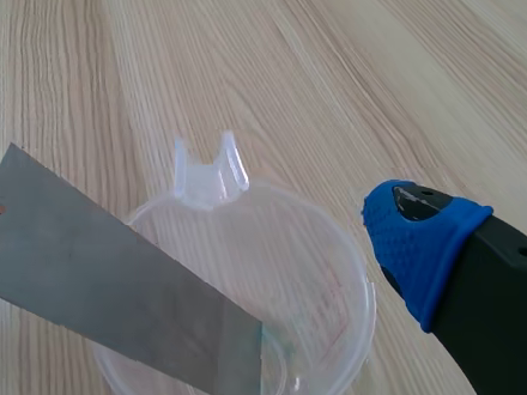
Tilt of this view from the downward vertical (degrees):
37
